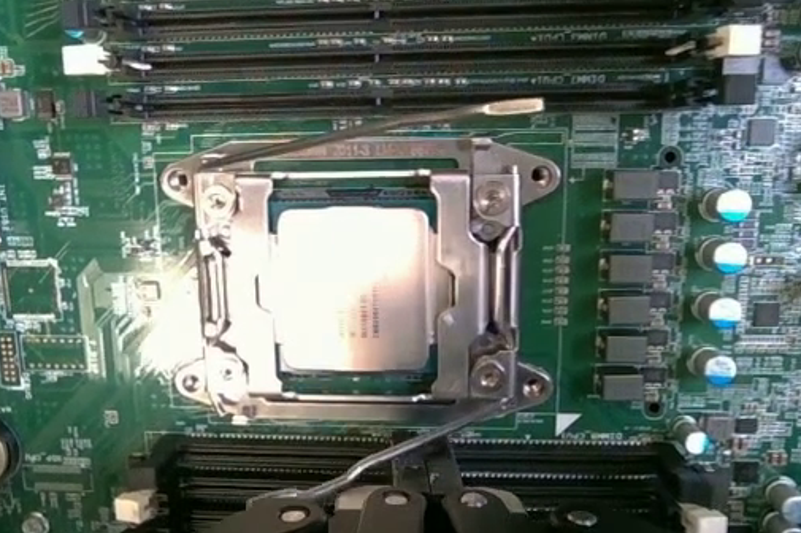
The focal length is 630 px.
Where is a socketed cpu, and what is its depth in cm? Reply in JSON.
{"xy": [348, 292], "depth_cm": 15.9}
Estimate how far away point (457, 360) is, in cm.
16.0
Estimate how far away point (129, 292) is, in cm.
17.2
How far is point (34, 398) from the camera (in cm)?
18.0
